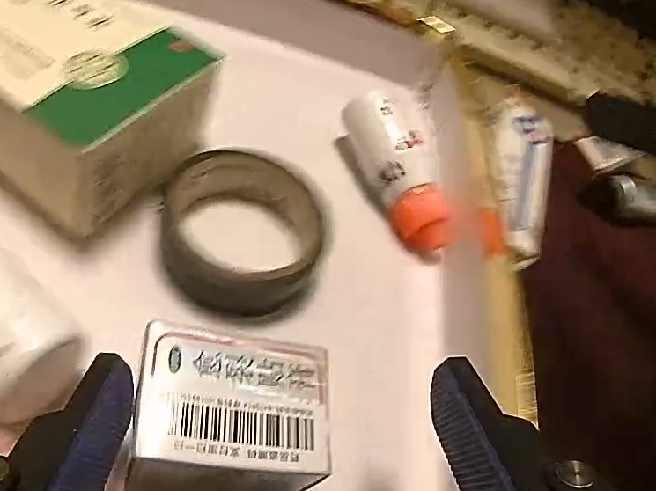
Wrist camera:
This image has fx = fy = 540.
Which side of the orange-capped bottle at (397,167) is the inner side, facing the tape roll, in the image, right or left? Left.
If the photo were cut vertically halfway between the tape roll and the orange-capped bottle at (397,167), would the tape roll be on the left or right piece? Left.
